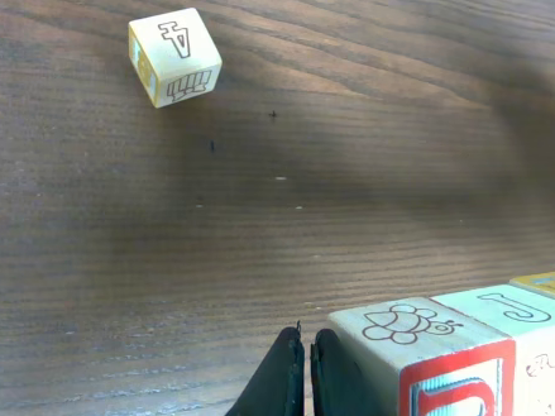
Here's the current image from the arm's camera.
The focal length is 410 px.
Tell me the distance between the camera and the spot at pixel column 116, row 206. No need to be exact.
The spot at pixel column 116, row 206 sits about 19 cm away.

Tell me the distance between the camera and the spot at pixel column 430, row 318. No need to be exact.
The spot at pixel column 430, row 318 sits about 9 cm away.

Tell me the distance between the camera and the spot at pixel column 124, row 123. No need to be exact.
The spot at pixel column 124, row 123 sits about 20 cm away.

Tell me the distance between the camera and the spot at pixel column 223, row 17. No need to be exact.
The spot at pixel column 223, row 17 sits about 22 cm away.

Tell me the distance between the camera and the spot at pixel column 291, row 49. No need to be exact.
The spot at pixel column 291, row 49 sits about 23 cm away.

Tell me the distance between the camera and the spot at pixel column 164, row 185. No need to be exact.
The spot at pixel column 164, row 185 sits about 19 cm away.

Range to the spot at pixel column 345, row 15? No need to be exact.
I'd estimate 25 cm.

